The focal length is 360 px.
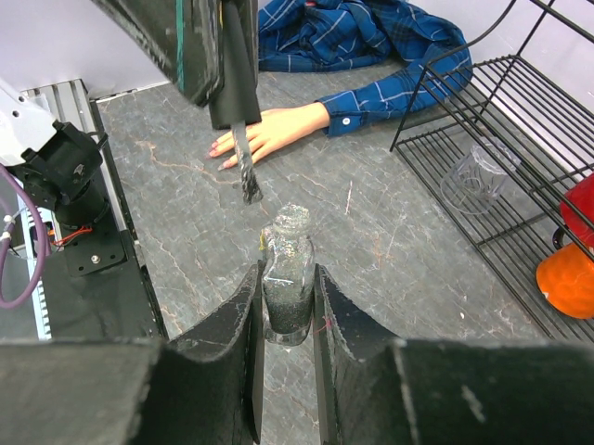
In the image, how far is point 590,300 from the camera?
0.436 meters

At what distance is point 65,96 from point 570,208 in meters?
0.784

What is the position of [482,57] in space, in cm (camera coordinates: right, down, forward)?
(38.0, -33.7, 73.1)

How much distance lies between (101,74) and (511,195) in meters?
0.772

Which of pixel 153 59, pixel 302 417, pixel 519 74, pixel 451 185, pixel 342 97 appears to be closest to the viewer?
pixel 153 59

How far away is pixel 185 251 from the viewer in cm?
50.2

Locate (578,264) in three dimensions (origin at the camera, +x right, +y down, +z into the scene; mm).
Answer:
(338, 49, 428)

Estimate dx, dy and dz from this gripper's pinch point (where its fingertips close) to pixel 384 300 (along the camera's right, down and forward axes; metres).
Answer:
(0.121, 0.082, 0.332)

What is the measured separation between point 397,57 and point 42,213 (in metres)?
0.719

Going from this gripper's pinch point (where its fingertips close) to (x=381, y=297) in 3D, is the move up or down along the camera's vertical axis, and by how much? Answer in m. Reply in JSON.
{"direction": "down", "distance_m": 0.078}

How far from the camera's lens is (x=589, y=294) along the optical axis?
431 mm

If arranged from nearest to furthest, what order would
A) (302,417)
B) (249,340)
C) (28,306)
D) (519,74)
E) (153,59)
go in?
1. (249,340)
2. (153,59)
3. (302,417)
4. (28,306)
5. (519,74)

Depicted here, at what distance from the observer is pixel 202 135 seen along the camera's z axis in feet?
2.035

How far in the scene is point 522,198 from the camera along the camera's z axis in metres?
0.587

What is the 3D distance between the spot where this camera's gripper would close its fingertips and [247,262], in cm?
35.7

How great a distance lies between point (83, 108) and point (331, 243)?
499 millimetres

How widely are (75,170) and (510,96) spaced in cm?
69.9

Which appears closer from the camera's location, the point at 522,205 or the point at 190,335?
the point at 190,335

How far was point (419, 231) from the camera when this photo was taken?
543 millimetres

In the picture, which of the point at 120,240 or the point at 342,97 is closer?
the point at 120,240

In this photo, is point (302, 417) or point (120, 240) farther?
point (120, 240)

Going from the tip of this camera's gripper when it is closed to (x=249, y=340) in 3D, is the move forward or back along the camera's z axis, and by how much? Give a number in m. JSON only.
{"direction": "back", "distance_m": 0.071}

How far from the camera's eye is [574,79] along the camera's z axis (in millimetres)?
597

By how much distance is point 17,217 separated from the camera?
1.682 ft

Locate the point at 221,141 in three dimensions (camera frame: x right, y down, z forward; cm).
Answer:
(-12.1, -13.4, 59.5)

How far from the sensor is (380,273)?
0.501 meters

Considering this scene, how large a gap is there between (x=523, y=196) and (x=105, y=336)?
0.650 m
